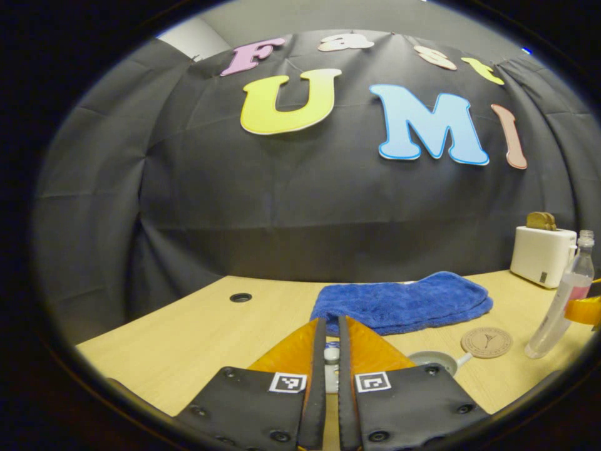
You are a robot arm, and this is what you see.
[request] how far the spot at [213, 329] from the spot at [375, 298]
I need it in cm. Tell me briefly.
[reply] The straight-line distance between the spot at [213, 329] and the spot at [375, 298] is 33.1 cm.
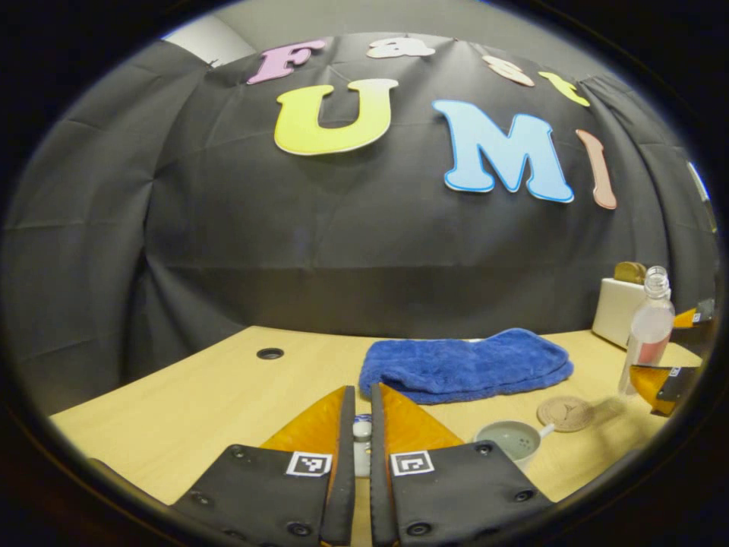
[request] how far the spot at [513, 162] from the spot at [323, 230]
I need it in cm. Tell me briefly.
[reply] The straight-line distance between the spot at [513, 162] and the spot at [323, 230] is 52.0 cm.
